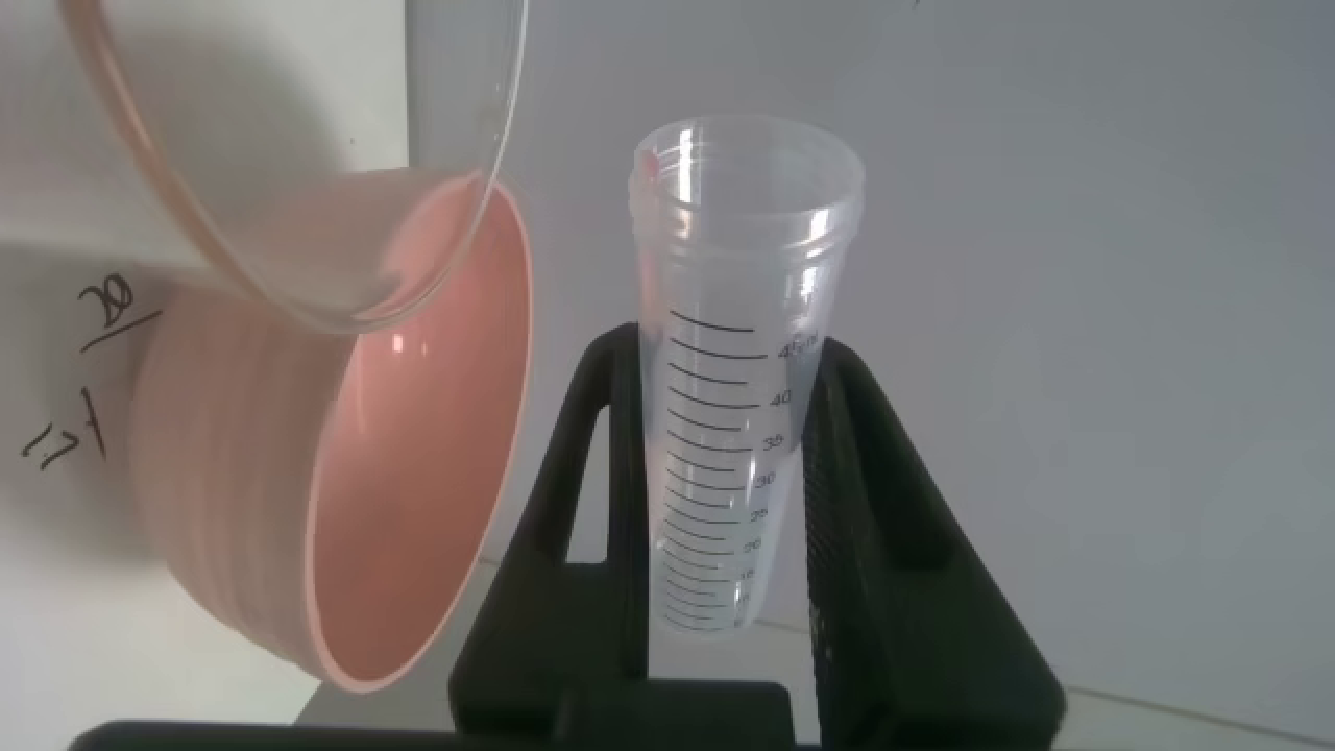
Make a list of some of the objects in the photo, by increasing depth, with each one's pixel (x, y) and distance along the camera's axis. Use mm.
1. pink bowl: [330, 501], 236 mm
2. clear glass container: [328, 163], 236 mm

